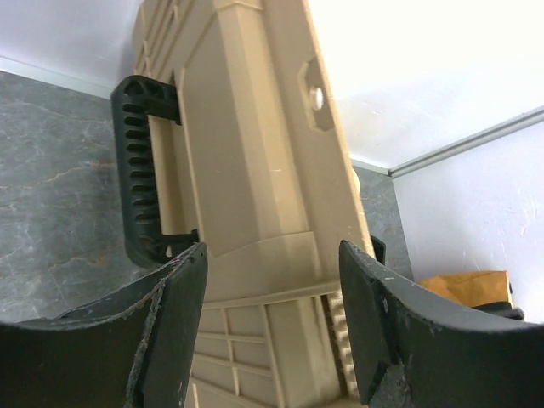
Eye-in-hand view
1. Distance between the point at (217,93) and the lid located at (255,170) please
6 cm
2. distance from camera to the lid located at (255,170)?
18 cm
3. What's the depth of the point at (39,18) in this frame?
42 cm
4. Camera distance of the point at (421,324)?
6 cm
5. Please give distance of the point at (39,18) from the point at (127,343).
52 cm
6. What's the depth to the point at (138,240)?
21 cm
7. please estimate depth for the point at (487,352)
5 cm
